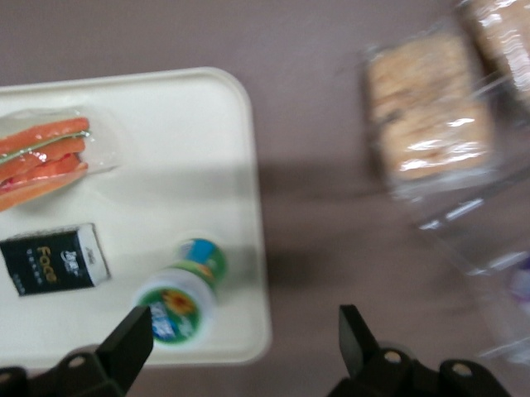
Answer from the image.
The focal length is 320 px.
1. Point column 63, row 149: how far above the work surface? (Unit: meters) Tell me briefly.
It's 0.025m up.
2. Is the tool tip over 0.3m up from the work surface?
No.
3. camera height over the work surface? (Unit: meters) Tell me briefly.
The camera is at 0.271m.
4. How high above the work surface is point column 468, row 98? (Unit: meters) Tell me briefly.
Its height is 0.046m.
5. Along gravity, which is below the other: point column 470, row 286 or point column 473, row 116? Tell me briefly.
Point column 470, row 286 is lower.
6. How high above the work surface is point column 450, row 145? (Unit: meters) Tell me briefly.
It's 0.059m up.
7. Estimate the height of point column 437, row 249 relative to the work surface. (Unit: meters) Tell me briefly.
Its height is 0.000m.
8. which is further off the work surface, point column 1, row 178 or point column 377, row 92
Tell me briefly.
It's point column 1, row 178.
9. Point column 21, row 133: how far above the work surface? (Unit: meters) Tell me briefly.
Its height is 0.054m.
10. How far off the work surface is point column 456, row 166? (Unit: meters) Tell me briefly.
Its height is 0.060m.
